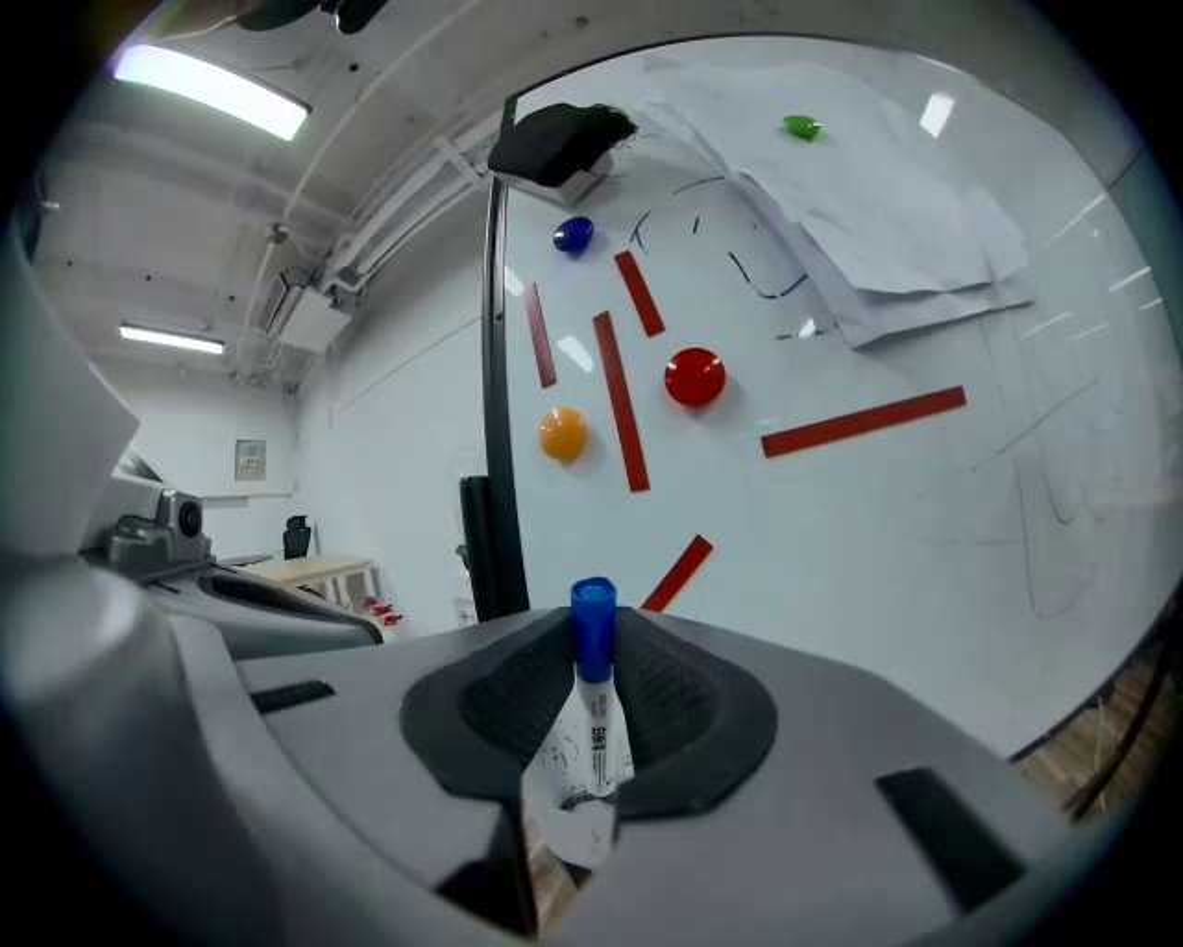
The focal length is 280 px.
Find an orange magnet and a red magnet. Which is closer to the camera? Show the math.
Orange magnet: at (564, 430), depth ≈ 15.0 cm
Red magnet: at (695, 376), depth ≈ 12.6 cm
Comparison: 12.6 < 15.0
Closer: red magnet
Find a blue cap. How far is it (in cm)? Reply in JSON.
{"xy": [594, 596], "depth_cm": 10.1}
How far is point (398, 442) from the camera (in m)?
1.682
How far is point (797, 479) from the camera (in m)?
0.116
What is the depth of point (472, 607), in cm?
104.0
